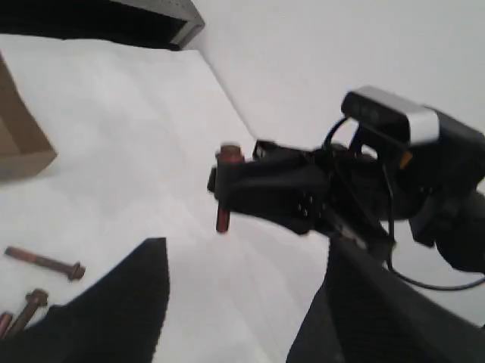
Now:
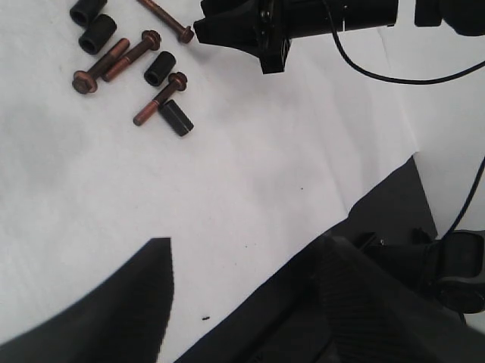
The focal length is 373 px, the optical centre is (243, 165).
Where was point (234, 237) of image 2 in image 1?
out of view
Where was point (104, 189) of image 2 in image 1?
out of view
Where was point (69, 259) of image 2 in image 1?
out of view
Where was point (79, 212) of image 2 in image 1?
out of view
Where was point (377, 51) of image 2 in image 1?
hidden
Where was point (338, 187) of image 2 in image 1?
[268, 353]
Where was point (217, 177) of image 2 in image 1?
out of view
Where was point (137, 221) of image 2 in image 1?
out of view
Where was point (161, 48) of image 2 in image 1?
[49, 302]
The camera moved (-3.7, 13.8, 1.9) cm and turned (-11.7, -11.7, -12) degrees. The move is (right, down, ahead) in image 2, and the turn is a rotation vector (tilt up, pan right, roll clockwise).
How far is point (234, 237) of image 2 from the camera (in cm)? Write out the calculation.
Same point in image 1: out of view, so can't triangulate
Estimated depth ≈ 39.6 cm
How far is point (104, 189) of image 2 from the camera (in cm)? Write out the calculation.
Same point in image 1: out of view, so can't triangulate
Estimated depth ≈ 30.9 cm
